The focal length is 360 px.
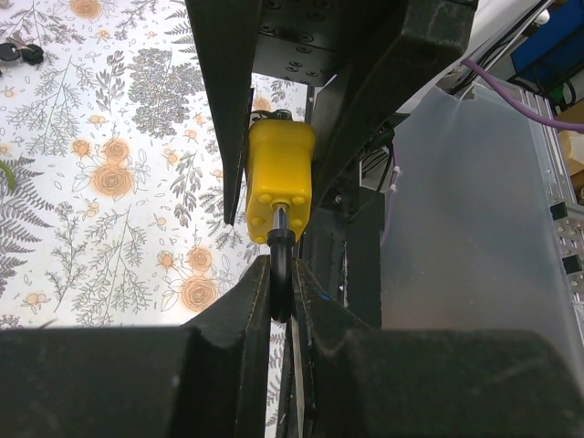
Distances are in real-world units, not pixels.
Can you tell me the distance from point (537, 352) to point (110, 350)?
0.128 feet

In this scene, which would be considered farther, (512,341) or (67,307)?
(67,307)

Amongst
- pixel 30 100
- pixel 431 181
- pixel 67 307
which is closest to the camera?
pixel 67 307

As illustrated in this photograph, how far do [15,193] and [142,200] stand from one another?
13.1 centimetres

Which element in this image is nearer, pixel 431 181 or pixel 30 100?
pixel 30 100

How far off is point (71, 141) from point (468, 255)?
1.934 ft

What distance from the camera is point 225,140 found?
0.471ft

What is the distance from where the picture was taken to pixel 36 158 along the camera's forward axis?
1.334ft

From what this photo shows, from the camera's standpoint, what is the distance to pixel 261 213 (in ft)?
0.463

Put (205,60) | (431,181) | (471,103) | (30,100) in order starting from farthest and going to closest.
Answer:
(471,103), (431,181), (30,100), (205,60)

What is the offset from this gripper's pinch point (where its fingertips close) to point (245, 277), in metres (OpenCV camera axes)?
(-0.012, 0.000, -0.033)

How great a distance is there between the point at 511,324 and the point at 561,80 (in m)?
2.273

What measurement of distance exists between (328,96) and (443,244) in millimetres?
465

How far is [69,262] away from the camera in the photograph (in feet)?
1.241

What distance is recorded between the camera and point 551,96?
218.8cm

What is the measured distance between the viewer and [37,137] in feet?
1.365

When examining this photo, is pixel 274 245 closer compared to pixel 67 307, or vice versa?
pixel 274 245

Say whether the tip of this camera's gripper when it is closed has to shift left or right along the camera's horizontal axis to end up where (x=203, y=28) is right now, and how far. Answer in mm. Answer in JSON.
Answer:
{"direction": "left", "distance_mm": 23}

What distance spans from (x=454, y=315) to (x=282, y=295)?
480 mm

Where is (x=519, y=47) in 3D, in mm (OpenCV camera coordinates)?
(1458, -1083, 2195)

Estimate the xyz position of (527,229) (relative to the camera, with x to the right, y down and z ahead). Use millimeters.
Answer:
(441, 13, 643)

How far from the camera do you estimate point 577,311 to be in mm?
605

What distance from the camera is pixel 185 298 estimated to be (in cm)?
40.3

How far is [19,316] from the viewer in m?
0.346

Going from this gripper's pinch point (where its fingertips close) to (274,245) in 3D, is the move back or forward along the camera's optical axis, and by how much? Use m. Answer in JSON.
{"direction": "back", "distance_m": 0.019}

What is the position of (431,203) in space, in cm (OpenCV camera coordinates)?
(24.0, -3.0, 58.5)

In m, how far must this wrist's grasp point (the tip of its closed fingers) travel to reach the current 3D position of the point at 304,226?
0.019
